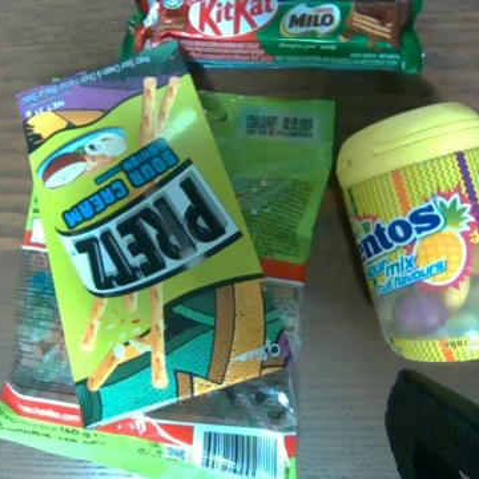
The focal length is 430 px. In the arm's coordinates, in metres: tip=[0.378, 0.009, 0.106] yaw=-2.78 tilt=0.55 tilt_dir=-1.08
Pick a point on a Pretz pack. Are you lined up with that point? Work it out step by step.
Pretz pack: pixel (136, 226)
Spot straight below the gripper: (196, 348)
Gap right in the image ≈ -0.025 m
Gap up in the image ≈ 0.046 m
Image right, in the arm's axes = (cos(yaw), sin(yaw)) = (cos(-2.78), sin(-2.78)) = (-0.935, -0.354)
Image up, in the arm's axes = (-sin(yaw), cos(yaw)) = (0.354, -0.935)
Move = gap right * image right + gap up * image up = -0.025 * (-0.935, -0.354) + 0.046 * (0.354, -0.935) = (0.040, -0.034) m
New position = tip + move = (0.378, 0.009) + (0.040, -0.034) = (0.418, -0.025) m
Length of the move = sqrt(0.040^2 + (-0.034)^2) = 0.052 m
Lined up (within 0.02 m)? 0.052 >= 0.02, so no
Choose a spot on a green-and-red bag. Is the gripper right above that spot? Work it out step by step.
Green-and-red bag: pixel (157, 433)
Spot straight below the gripper: (196, 348)
Gap right in the image ≈ -0.017 m
Gap up in the image ≈ -0.040 m
Image right, in the arm's axes = (cos(yaw), sin(yaw)) = (cos(-2.78), sin(-2.78)) = (-0.935, -0.354)
Image up, in the arm's axes = (-sin(yaw), cos(yaw)) = (0.354, -0.935)
Move = gap right * image right + gap up * image up = -0.017 * (-0.935, -0.354) + (-0.040) * (0.354, -0.935) = (0.002, 0.043) m
New position = tip + move = (0.378, 0.009) + (0.002, 0.043) = (0.380, 0.052) m
Length of the move = sqrt(0.002^2 + 0.043^2) = 0.043 m
Lined up (within 0.02 m)? 0.043 >= 0.02, so no
